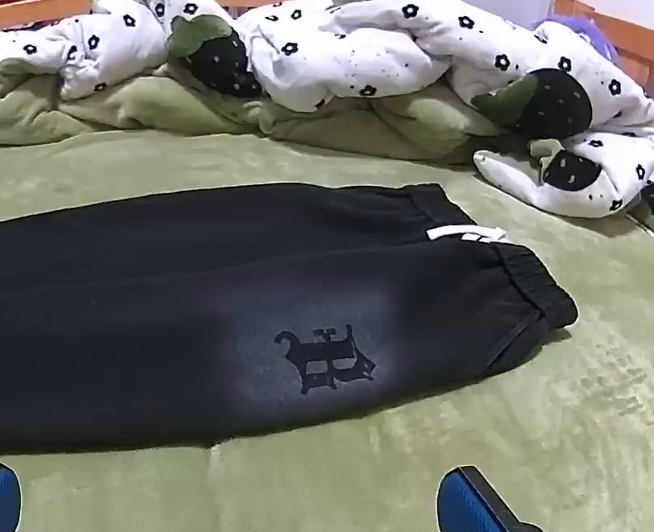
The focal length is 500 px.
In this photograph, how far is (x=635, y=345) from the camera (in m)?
0.45

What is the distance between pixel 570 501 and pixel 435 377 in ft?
0.46

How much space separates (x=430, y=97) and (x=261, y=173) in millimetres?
307

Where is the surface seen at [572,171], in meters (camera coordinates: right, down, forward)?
(0.379, -0.150, 0.687)

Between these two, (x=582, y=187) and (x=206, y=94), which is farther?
(x=206, y=94)

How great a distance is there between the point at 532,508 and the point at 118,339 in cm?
30.8

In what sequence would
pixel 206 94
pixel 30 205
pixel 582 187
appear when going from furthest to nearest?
pixel 206 94 → pixel 582 187 → pixel 30 205

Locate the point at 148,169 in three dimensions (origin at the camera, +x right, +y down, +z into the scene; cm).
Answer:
(-24.5, -14.0, 65.8)

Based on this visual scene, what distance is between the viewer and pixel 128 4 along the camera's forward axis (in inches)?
28.75

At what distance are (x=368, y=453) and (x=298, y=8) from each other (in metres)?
0.83

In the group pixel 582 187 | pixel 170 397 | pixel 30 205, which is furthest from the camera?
pixel 582 187

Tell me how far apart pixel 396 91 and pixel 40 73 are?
23.54 inches

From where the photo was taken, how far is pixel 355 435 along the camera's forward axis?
32.0 cm

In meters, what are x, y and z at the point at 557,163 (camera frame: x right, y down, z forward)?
(0.358, -0.162, 0.698)

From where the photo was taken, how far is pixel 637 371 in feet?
1.36

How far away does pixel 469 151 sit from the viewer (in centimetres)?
80.4

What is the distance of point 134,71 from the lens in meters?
0.76

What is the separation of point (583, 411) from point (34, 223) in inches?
22.75

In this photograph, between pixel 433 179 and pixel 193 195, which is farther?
pixel 433 179

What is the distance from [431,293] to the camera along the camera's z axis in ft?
1.38

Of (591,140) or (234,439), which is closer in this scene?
(234,439)

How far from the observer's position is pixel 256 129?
2.679 feet

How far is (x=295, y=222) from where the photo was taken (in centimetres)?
54.1
